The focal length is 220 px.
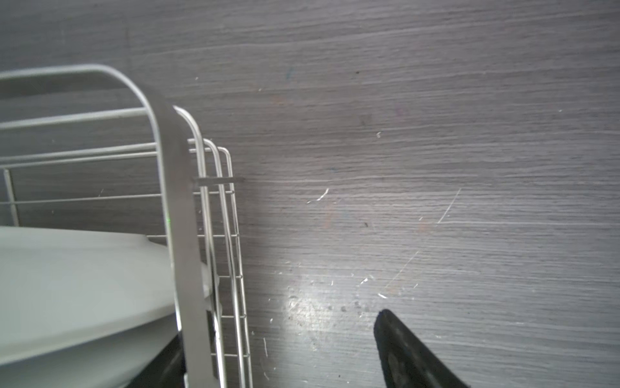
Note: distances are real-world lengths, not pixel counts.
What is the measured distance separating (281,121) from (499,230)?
17.7cm

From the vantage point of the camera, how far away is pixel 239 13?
0.538ft

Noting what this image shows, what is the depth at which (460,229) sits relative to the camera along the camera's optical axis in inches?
6.26

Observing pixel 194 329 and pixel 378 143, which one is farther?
pixel 378 143

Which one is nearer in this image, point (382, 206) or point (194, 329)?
point (194, 329)

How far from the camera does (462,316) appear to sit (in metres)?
0.165

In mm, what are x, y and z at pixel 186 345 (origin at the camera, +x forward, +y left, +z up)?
(66, 33, -42)

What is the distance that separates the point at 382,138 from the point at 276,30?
0.109 m

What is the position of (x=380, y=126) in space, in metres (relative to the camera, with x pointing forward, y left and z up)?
(0.160, -0.062, 0.048)

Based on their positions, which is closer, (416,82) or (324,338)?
(416,82)

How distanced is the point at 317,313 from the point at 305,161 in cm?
11.9

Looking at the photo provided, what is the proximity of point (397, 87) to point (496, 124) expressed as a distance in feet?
0.233

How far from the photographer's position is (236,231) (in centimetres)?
18.3

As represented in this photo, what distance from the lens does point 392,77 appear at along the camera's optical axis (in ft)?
0.510

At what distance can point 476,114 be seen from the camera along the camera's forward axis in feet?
0.495

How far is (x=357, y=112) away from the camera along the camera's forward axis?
0.527 ft

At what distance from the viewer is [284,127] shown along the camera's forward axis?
0.554 ft
